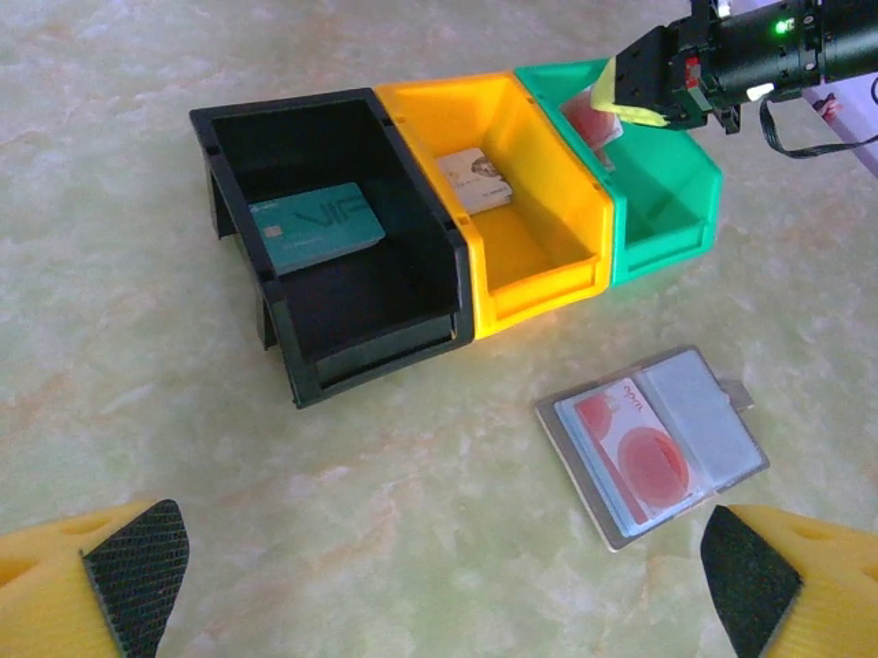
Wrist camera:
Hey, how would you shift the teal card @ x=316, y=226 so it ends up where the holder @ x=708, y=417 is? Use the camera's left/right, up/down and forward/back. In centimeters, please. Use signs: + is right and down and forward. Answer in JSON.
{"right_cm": 28.4, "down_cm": 13.7, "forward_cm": 1.3}
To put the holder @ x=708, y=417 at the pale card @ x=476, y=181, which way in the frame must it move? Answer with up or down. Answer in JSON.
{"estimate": "up"}
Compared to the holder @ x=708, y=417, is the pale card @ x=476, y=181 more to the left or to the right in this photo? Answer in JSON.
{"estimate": "left"}
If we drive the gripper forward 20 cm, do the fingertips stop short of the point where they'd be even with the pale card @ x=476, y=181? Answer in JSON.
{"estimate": true}
